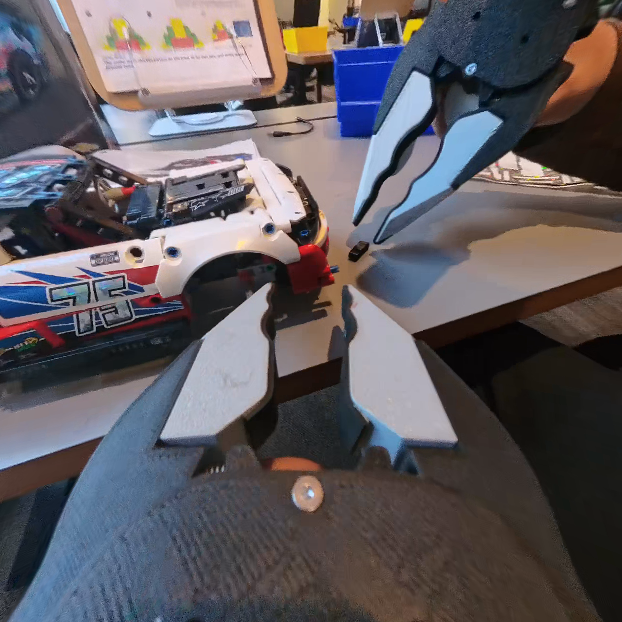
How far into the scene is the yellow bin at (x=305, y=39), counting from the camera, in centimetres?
155.5 cm
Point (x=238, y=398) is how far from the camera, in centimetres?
7.2 cm
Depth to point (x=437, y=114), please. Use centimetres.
19.9 cm
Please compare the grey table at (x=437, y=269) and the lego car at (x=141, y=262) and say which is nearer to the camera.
The lego car
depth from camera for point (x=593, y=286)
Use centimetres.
21.1 cm
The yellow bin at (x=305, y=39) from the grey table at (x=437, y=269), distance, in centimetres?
208.5 cm
